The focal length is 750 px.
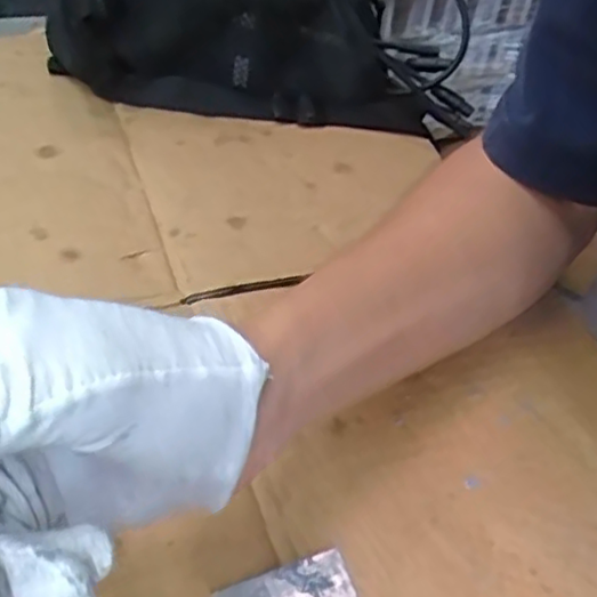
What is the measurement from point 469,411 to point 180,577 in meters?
0.152

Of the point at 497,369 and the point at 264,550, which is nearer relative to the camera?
the point at 264,550

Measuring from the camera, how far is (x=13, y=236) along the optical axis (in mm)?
404

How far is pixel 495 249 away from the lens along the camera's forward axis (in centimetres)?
34.4

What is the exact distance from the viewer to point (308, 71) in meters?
0.533

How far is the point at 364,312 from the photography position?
286 mm

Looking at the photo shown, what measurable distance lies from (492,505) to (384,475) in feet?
0.150

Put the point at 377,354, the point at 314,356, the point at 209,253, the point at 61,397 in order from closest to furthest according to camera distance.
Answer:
the point at 61,397, the point at 314,356, the point at 377,354, the point at 209,253

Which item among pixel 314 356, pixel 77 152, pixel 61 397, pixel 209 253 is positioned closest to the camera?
pixel 61 397

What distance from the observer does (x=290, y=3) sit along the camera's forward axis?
520mm

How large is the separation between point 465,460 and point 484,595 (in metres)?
0.060

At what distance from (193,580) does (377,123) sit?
36.5 centimetres

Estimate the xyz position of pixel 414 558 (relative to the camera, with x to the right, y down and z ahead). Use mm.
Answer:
(45, 101, 294)

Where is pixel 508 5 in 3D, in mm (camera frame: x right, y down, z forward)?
(530, -741, 1866)

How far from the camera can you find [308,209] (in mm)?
448

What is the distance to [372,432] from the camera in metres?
0.335

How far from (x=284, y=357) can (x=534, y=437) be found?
153 millimetres

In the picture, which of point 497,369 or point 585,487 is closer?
point 585,487

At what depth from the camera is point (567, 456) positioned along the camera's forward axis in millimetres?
337

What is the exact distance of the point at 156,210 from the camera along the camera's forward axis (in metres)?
0.435

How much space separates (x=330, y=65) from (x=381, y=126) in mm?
57

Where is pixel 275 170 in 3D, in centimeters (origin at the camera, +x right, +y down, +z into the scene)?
(-1.5, -8.2, 47.4)

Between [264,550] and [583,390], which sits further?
[583,390]
